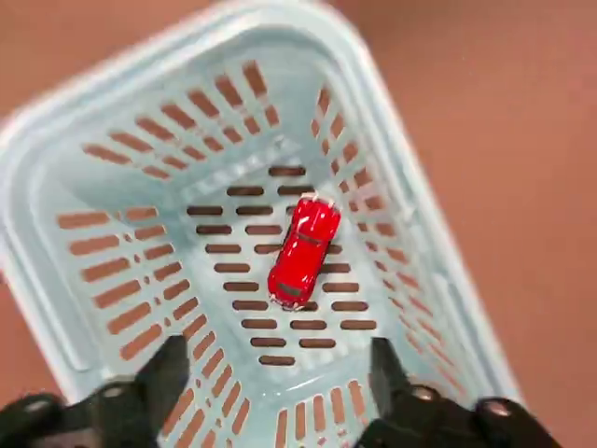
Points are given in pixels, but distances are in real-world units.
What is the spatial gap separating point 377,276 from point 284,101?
19.7 centimetres

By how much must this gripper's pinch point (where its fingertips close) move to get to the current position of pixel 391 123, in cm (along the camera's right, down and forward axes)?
(5.5, -10.5, 3.0)

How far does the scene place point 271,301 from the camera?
1.247 ft

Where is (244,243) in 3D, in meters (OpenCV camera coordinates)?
(-0.058, 0.015, 0.380)

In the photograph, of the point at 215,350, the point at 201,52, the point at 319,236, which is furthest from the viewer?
the point at 215,350

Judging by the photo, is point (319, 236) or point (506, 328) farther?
point (506, 328)

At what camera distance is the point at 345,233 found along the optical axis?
14.77 inches

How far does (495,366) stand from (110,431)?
0.194 metres

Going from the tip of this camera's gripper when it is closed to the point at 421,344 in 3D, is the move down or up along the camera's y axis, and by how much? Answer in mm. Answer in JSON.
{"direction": "down", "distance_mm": 53}

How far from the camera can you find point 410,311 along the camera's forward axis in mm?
310

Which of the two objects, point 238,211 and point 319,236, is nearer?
point 319,236

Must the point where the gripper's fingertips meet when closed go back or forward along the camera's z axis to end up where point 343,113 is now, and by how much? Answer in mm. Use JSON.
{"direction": "forward", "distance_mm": 49}

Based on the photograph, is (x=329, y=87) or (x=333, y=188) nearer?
(x=329, y=87)

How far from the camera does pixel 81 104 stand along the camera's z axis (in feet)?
0.645

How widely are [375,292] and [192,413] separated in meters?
0.205

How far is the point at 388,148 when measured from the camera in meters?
0.188

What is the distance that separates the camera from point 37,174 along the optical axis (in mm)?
213

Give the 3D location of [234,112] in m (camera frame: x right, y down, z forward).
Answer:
(-0.049, -0.088, 0.272)

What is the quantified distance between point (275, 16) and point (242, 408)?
34.5cm

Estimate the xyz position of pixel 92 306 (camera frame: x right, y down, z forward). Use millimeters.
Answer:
(-133, 50, 230)

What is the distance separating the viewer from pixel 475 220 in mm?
371

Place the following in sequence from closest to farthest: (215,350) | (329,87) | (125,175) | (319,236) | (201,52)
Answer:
(201,52)
(329,87)
(125,175)
(319,236)
(215,350)

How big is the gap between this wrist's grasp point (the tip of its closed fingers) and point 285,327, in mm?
233

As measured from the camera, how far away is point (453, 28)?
36.1 cm

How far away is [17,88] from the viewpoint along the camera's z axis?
0.378 metres

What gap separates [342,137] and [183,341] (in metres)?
0.180
